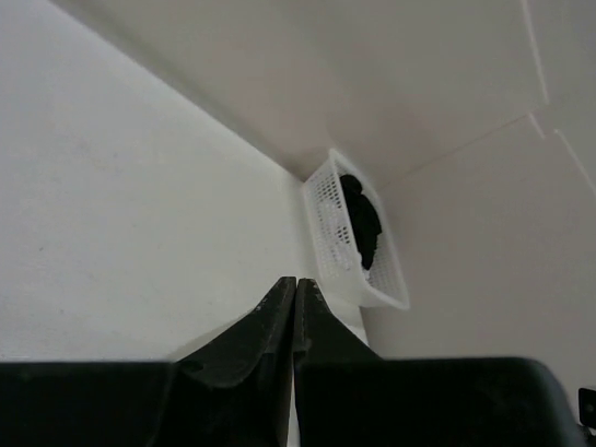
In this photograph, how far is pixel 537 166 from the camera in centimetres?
90.7

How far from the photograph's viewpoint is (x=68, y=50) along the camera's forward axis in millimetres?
553

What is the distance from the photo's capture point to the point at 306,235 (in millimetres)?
905

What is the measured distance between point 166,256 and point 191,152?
0.209 m

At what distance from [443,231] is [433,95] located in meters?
0.313

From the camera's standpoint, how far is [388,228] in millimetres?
1077

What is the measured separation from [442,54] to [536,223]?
0.399 metres

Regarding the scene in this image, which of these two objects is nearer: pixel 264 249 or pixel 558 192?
pixel 264 249

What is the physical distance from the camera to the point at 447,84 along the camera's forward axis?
834mm

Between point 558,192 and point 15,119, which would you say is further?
point 558,192

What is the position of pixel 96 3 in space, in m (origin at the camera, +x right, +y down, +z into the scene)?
(-0.278, -0.304, 0.603)

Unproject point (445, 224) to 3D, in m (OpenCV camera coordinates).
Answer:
(0.347, 0.003, 0.992)

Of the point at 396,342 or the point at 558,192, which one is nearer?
the point at 558,192

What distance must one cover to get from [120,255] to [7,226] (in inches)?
4.65

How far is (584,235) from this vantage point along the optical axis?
0.808m

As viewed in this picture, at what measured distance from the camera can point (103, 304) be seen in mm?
442

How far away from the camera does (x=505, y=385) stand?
3.1 cm

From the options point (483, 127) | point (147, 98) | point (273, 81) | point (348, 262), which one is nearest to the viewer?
point (147, 98)

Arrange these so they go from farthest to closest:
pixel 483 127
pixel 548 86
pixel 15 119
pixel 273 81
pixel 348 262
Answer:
pixel 483 127
pixel 548 86
pixel 348 262
pixel 273 81
pixel 15 119

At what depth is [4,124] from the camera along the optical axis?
0.438m

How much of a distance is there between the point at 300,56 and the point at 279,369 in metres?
0.720

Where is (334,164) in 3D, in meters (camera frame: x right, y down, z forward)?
(0.079, -0.128, 0.934)

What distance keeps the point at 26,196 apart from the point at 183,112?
0.337m
